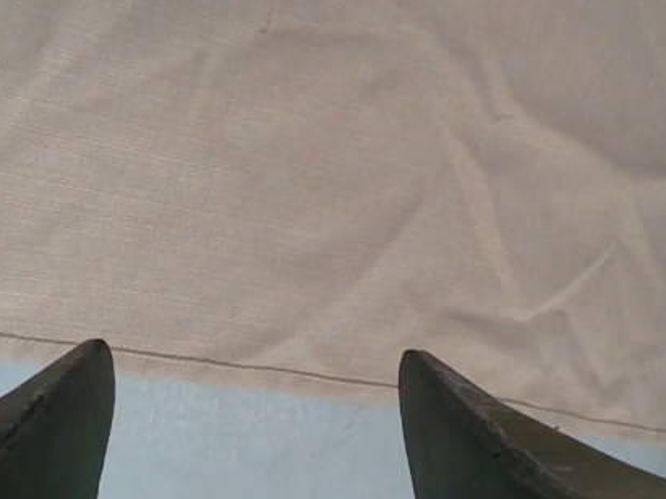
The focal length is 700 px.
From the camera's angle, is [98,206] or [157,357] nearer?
[98,206]

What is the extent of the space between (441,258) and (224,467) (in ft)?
0.439

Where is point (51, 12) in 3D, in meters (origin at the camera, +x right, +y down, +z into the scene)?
(-0.092, -0.077, 0.221)

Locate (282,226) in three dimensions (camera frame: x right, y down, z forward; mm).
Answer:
(-21, -9, 279)

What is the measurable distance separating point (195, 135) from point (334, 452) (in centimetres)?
15.9

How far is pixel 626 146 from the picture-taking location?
36.4 centimetres

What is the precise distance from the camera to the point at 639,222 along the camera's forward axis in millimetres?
382

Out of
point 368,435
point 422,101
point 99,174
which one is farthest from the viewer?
point 368,435

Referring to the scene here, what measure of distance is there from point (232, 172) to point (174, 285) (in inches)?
1.92

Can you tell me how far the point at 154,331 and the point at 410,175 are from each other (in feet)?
0.414

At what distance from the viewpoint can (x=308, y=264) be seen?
0.289 meters

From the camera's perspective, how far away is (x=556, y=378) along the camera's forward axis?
37.9 cm

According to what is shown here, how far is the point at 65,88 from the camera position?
22.8 cm

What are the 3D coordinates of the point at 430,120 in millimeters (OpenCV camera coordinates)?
(40, -54, 303)

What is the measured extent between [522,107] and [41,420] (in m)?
0.275

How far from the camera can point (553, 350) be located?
37.3 cm

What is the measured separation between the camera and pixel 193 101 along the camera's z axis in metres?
0.251

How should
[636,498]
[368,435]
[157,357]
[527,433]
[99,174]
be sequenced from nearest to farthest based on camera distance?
[636,498] → [527,433] → [99,174] → [157,357] → [368,435]

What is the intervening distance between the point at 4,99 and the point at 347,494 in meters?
0.229

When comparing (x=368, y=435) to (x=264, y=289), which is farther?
(x=368, y=435)

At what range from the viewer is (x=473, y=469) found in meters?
0.097

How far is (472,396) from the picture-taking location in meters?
0.114

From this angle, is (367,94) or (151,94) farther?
(367,94)
